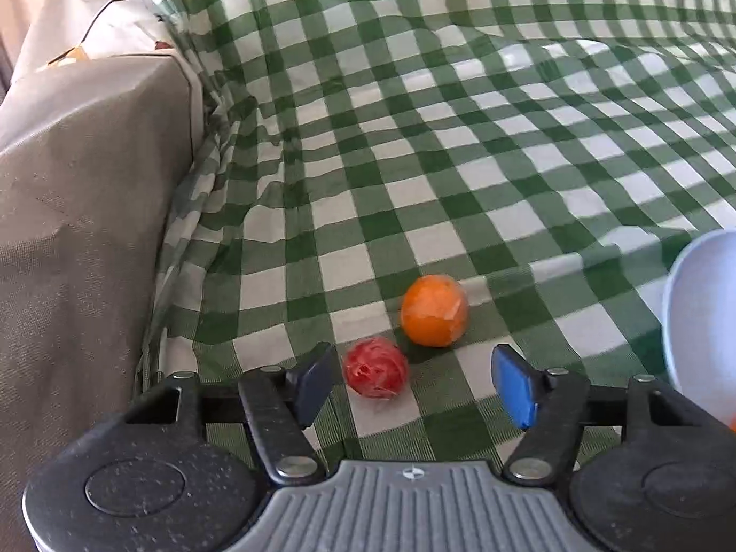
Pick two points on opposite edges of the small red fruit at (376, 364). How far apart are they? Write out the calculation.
Physical span ≈ 3.1 cm
Edge pixels: (376, 337), (376, 398)
Apparent span = 398 - 337 = 61 px
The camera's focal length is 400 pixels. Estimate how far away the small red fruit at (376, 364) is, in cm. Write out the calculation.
Depth = focal length × physical span / apparent span = 400 × 3.1 / 61 = 20.3 cm
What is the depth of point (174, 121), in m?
0.285
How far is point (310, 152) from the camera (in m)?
0.361
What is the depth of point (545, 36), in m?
0.461
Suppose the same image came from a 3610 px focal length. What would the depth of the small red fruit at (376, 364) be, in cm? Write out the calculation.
Depth = focal length × physical span / apparent span = 3610 × 3.1 / 61 = 183.5 cm
